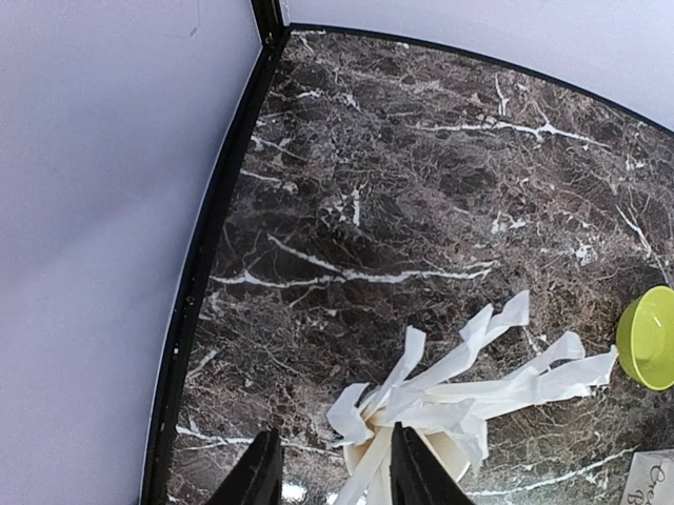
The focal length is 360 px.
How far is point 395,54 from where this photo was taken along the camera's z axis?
0.41 m

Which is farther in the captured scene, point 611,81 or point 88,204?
point 611,81

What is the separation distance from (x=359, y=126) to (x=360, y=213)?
4.09 inches

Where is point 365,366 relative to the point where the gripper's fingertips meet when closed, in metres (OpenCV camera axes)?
(0.033, 0.051, 0.233)

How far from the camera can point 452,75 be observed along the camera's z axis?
0.40 metres

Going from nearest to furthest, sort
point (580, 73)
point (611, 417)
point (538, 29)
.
point (611, 417)
point (538, 29)
point (580, 73)

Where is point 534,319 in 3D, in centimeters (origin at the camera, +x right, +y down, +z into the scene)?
(21.2, 6.7, 32.7)

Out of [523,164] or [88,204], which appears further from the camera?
[523,164]

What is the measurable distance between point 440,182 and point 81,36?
1.152 ft

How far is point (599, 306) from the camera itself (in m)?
0.32

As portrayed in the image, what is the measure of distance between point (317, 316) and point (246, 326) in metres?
0.07

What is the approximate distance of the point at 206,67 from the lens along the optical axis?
0.35 meters

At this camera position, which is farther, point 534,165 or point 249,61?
point 249,61

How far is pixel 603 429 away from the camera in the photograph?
0.29 m

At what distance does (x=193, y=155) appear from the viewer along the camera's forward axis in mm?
368

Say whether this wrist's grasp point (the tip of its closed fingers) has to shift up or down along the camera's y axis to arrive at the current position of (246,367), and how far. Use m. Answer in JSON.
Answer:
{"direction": "down", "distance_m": 0.055}

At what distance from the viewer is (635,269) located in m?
0.33

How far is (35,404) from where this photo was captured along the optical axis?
184 mm

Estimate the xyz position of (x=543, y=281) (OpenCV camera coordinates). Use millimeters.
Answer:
(228, 29, 335)

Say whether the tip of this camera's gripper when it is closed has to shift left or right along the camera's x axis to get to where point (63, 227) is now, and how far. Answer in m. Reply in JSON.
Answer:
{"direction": "left", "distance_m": 0.187}

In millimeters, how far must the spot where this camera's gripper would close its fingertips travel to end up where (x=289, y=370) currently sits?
245

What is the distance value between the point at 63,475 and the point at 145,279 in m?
0.20

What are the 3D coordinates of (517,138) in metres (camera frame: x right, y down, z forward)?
(0.226, -0.138, 0.376)

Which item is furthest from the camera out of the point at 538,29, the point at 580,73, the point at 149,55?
the point at 580,73

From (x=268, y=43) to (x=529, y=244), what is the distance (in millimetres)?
441

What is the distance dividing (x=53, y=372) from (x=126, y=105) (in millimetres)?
215

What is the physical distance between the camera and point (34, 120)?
15.8 cm
